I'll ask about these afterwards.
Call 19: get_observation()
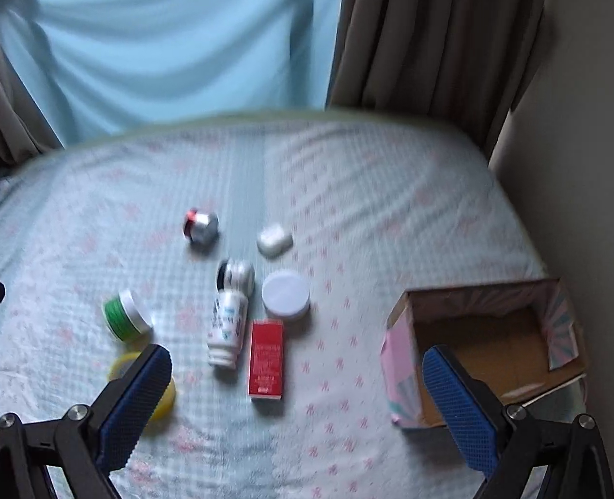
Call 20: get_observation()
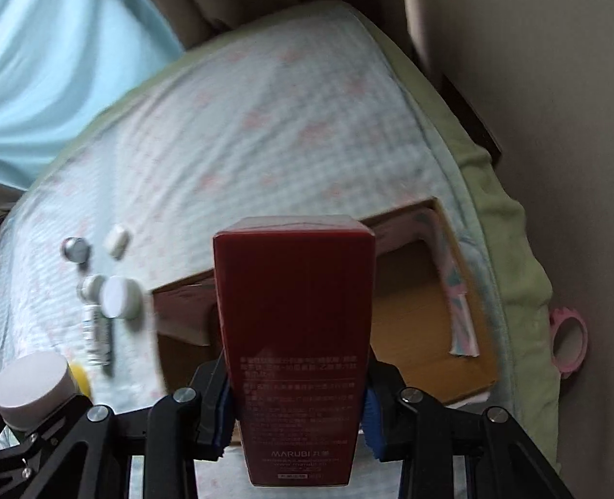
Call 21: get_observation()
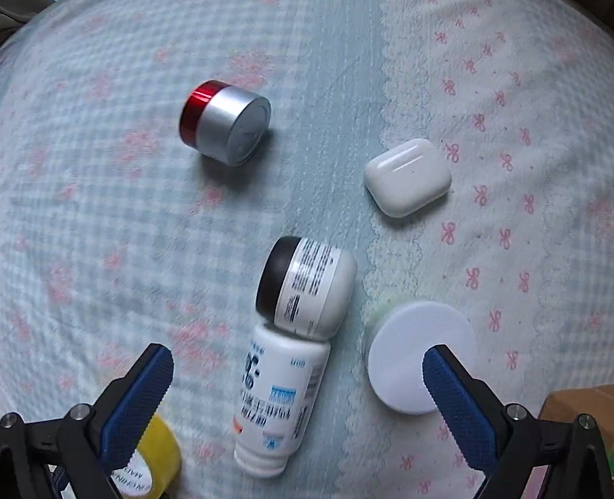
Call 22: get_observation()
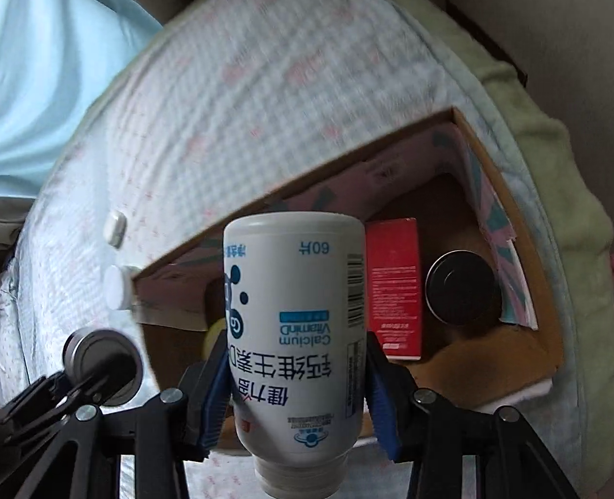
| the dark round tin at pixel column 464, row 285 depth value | 7.2 inches |
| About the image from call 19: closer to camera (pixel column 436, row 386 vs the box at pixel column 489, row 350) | pixel column 436, row 386 |
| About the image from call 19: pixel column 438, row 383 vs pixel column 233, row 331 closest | pixel column 438, row 383 |
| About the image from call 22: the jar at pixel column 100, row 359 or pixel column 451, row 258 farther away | pixel column 451, row 258 |
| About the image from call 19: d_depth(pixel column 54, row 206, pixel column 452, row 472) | 9.8 inches |
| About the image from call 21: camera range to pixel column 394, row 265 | 7.6 inches |
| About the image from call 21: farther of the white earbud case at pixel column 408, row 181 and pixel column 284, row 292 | the white earbud case at pixel column 408, row 181 |
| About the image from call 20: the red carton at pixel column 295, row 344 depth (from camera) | 3.1 inches |
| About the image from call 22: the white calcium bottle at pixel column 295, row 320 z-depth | 3.1 inches |
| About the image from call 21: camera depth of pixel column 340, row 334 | 7.7 inches |
